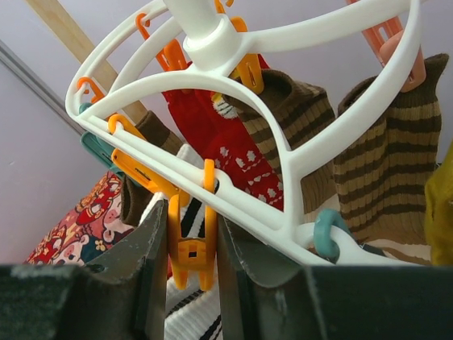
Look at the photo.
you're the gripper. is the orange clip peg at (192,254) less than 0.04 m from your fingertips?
Yes.
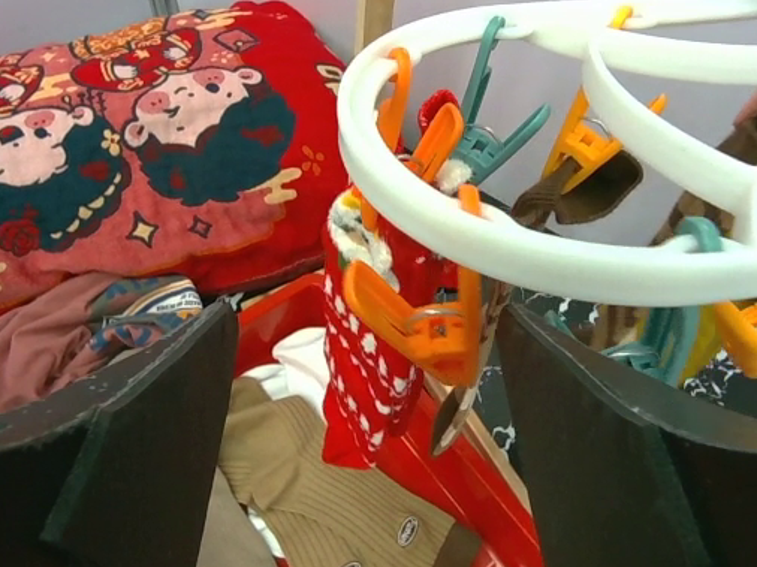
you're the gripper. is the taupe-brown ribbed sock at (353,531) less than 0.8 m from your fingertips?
Yes.
